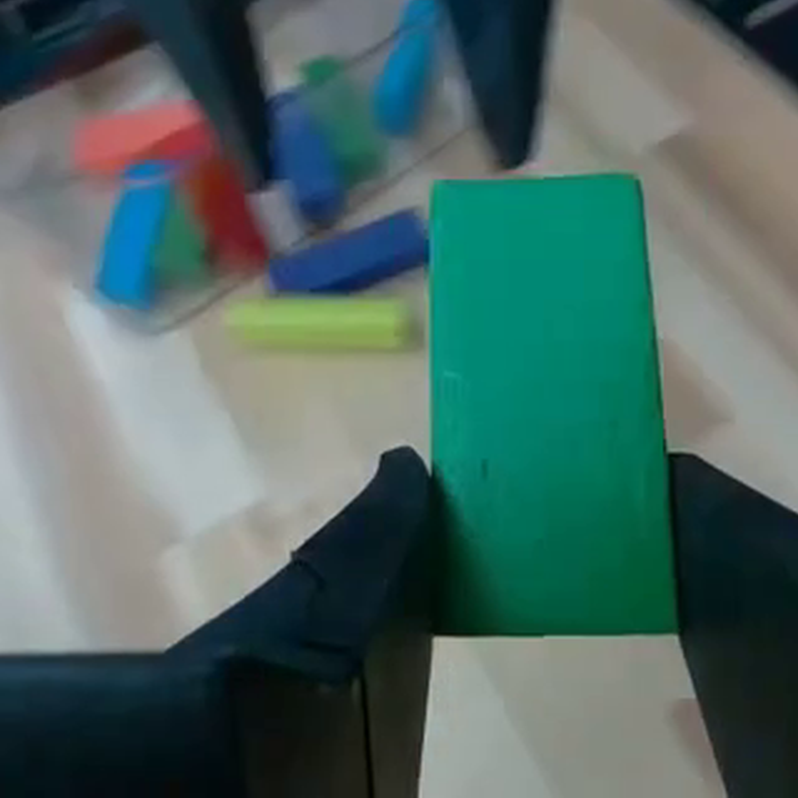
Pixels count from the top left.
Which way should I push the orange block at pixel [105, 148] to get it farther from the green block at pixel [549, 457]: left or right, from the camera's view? Left
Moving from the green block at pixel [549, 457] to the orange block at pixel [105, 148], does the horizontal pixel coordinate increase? No
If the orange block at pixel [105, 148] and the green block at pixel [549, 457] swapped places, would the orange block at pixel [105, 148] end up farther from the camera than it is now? No
